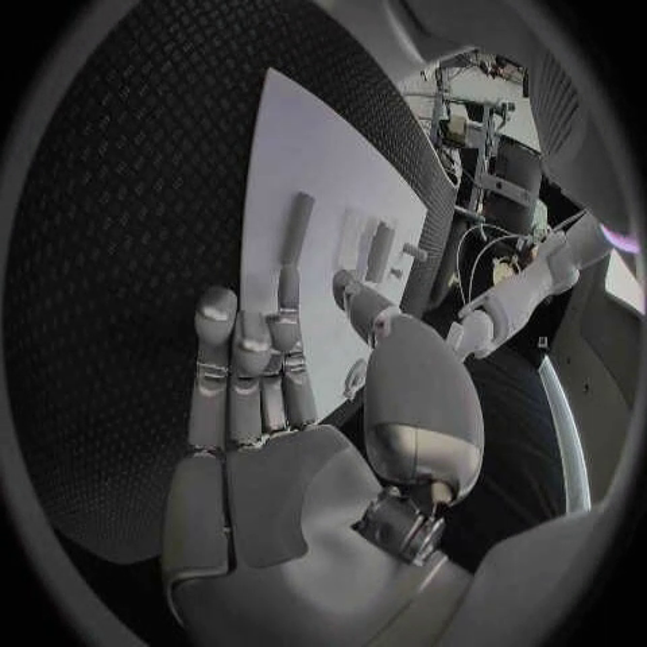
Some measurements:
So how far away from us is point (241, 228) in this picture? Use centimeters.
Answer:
12.1 cm.
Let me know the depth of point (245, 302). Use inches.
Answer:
5.7 in.
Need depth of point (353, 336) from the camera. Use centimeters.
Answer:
30.5 cm.
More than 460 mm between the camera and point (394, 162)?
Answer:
No.
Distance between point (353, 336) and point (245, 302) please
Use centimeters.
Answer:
20.4 cm.
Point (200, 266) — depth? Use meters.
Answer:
0.112 m.
